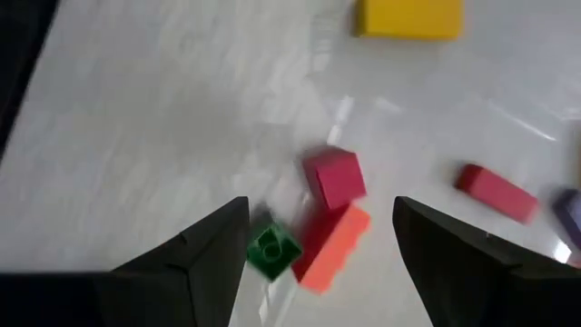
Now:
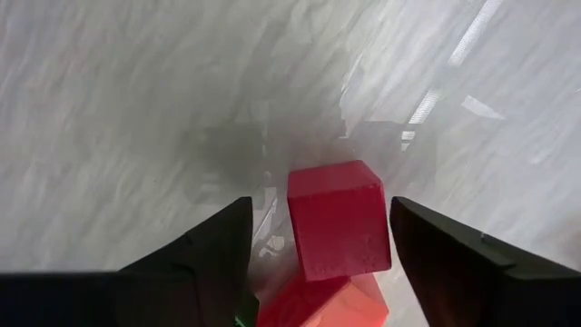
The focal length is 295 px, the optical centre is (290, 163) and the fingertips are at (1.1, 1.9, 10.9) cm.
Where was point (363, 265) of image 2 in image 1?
[355, 197]
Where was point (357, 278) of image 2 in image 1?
[353, 202]
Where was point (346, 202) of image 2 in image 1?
[344, 169]
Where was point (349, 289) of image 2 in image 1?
[350, 209]
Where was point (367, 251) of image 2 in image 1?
[356, 189]
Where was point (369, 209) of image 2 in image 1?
[354, 172]
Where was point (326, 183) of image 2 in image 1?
[332, 162]
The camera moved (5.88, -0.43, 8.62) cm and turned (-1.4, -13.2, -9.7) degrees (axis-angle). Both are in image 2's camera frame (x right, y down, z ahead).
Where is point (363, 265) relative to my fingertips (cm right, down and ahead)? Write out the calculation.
In image 1: (355, 197)
Lens distortion: small
Without the rotation = (355, 197) rotated by (1.4, 13.2, 9.7) degrees = (424, 209)
Shift in x = 424 - 363 = 61 px
Pixels from centre = 424 - 290 = 134 px
Depth = (focal length × move right - pixels from centre × move ahead) / shift = (295 × 5.88 - 134 × 8.62) / 61 = (1734.6 - 1155.08) / 61 = 579.52 / 61 = 9.5 cm
Right of the camera = (x - centre x) × depth / focal length = (363 - 290) × 9.5 / 295 = 2.4 cm
Down from the camera = (y - centre y) × depth / focal length = (265 - 163) × 9.5 / 295 = 3.3 cm
Offset = (right, down, depth) - fingertips = (2.4, 3.3, 9.5) - (1.1, 1.9, 10.9) = (1.3, 1.4, -1.4) cm
Would closing now pinch that exact spot? yes
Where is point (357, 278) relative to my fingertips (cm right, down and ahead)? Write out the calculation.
In image 1: (353, 202)
Lens distortion: small
Without the rotation = (353, 202) rotated by (1.4, 13.2, 9.7) degrees = (421, 214)
Shift in x = 421 - 357 = 64 px
Pixels from centre = 421 - 290 = 131 px
Depth = (focal length × move right - pixels from centre × move ahead) / shift = (295 × 5.88 - 131 × 8.62) / 64 = (1734.6 - 1129.22) / 64 = 605.38 / 64 = 9.5 cm
Right of the camera = (x - centre x) × depth / focal length = (357 - 290) × 9.5 / 295 = 2.2 cm
Down from the camera = (y - centre y) × depth / focal length = (278 - 163) × 9.5 / 295 = 3.7 cm
Offset = (right, down, depth) - fingertips = (2.2, 3.7, 9.5) - (1.1, 1.9, 10.9) = (1.1, 1.8, -1.4) cm
Would closing now pinch that exact spot? maybe
